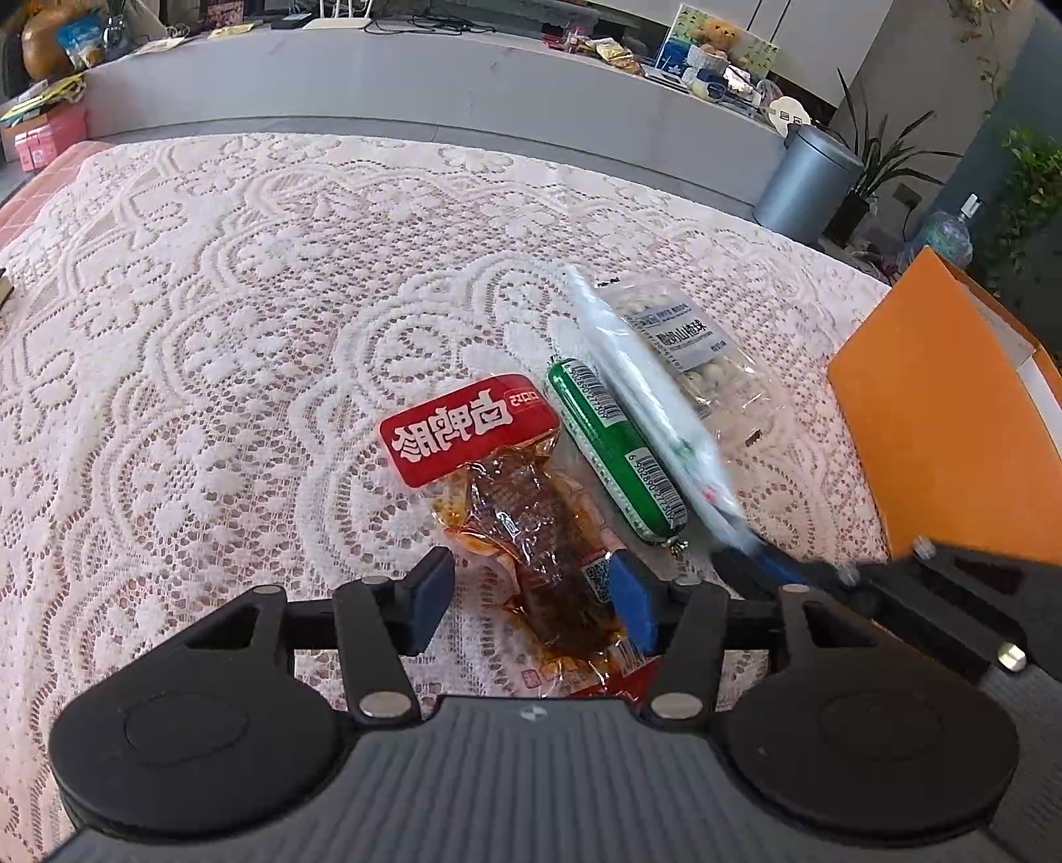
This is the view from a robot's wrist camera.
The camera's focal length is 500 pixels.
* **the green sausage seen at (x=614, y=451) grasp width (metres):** 0.023
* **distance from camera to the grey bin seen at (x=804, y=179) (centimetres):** 123.1
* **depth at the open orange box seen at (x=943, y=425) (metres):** 0.192
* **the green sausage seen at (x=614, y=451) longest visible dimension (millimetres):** 85
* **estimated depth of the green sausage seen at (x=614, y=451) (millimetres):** 184
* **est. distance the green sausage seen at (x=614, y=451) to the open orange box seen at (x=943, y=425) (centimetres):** 18.4
